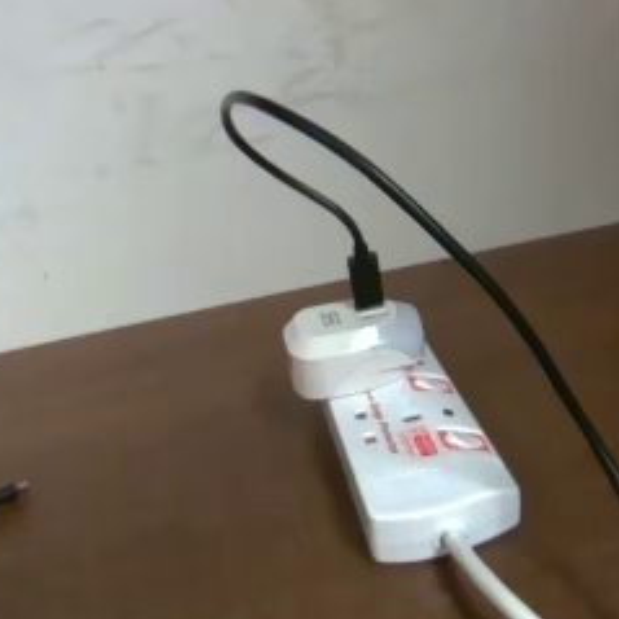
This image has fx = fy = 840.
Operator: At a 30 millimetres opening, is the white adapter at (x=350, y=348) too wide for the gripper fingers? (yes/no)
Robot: Yes.
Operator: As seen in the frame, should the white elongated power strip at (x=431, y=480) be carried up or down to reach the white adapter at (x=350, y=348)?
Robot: Up.
